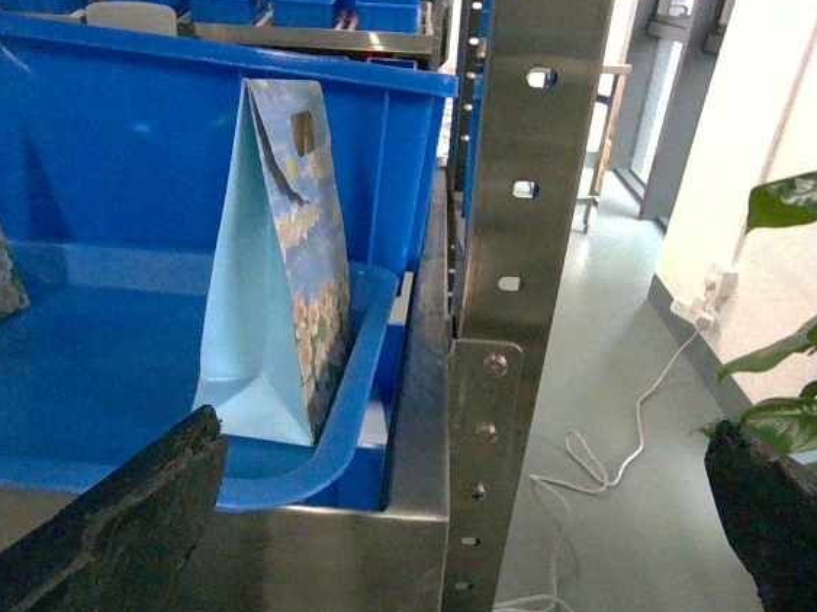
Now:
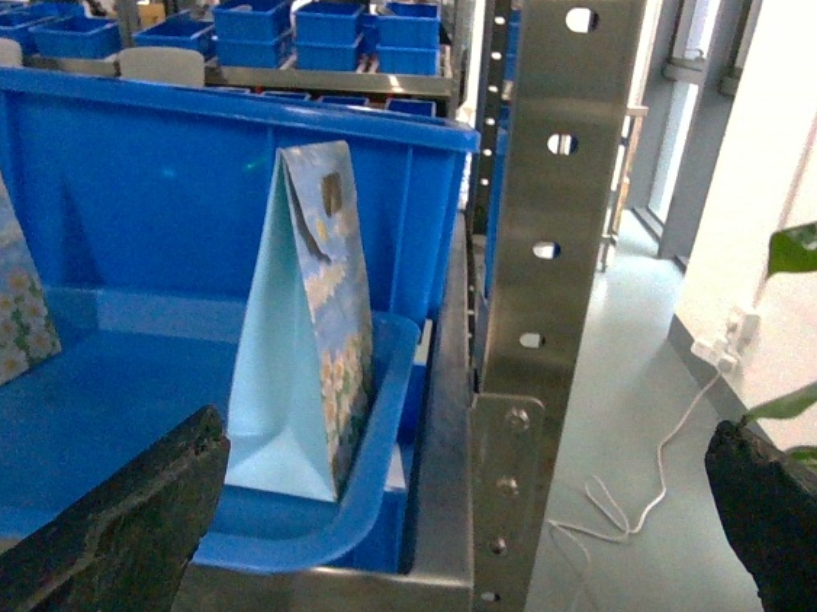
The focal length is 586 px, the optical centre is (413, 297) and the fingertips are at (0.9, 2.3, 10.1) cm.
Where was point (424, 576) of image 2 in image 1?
[401, 512]
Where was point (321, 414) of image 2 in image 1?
[296, 357]
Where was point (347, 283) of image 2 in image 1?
[321, 227]
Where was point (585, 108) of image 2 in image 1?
[565, 38]
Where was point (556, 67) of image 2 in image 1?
out of view
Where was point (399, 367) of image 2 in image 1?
[377, 316]
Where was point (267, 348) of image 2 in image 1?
[238, 291]
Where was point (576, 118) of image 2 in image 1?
[556, 50]
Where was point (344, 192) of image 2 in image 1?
[316, 134]
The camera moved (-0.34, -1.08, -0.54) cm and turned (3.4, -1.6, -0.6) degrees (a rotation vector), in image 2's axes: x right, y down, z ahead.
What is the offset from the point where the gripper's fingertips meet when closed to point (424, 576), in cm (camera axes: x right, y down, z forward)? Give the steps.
Match in image 1: (401, 512)
Lens distortion: small
Without the rotation = (401, 512) rotated by (-3.4, 1.6, 0.6) degrees = (415, 552)
Parallax in y = 552 − 576 = -24 px
Pixels from centre = 552 − 297 = 255 px
Depth = (focal length × move down − pixels from centre × move ahead) / parallax = (586 × (-1.08) − 255 × (-0.54)) / (-24) = (-632.88 − (-137.7)) / (-24) = -495.18 / (-24) = 20.6 cm
Right of the camera = (x − centre x) × depth / focal length = (424 − 413) × 20.6 / 586 = 0.4 cm
Down from the camera = (y − centre y) × depth / focal length = (576 − 297) × 20.6 / 586 = 9.8 cm
From the fingertips = (right, down, depth) − fingertips = (0.4, 9.8, 20.6) − (0.9, 2.3, 10.1) = (-0.5, 7.5, 10.5) cm
Between the fingers? no
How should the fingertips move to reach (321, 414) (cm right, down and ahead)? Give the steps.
Match in image 1: (296, 357)
Lens distortion: small
Without the rotation = (296, 357) rotated by (-3.4, 1.6, 0.6) degrees = (311, 391)
Parallax in y = 391 − 414 = -23 px
Pixels from centre = 391 − 297 = 94 px
Depth = (focal length × move down − pixels from centre × move ahead) / parallax = (586 × (-1.08) − 94 × (-0.54)) / (-23) = (-632.88 − (-50.76)) / (-23) = -582.12 / (-23) = 25.3 cm
Right of the camera = (x − centre x) × depth / focal length = (321 − 413) × 25.3 / 586 = -4.0 cm
Down from the camera = (y − centre y) × depth / focal length = (414 − 297) × 25.3 / 586 = 5.1 cm
From the fingertips = (right, down, depth) − fingertips = (-4.0, 5.1, 25.3) − (0.9, 2.3, 10.1) = (-4.9, 2.8, 15.2) cm
Between the fingers? no
